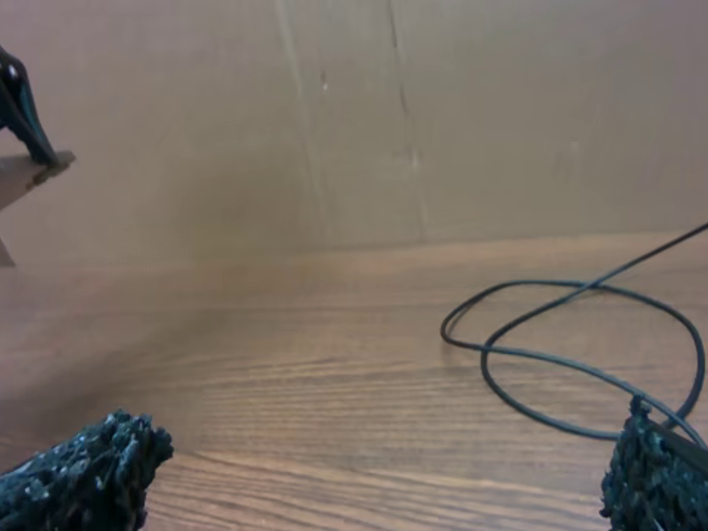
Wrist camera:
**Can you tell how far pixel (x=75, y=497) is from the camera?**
Its depth is about 7.5 centimetres.

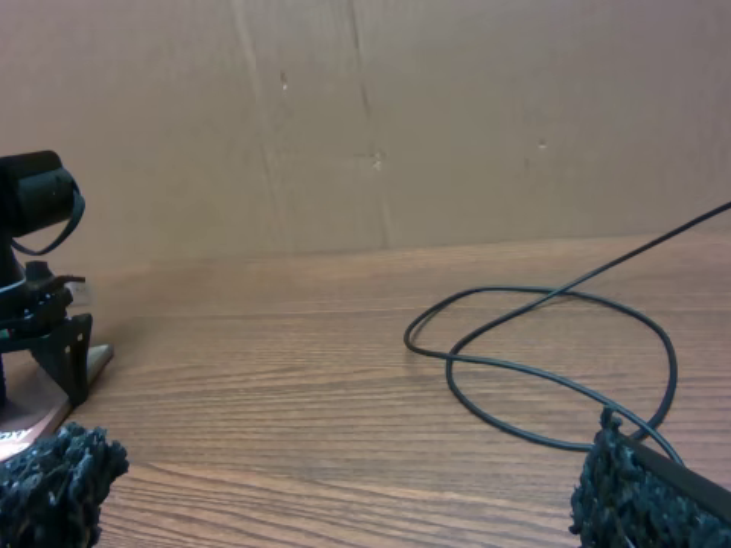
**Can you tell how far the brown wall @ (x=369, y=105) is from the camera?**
Its depth is about 58.5 centimetres.

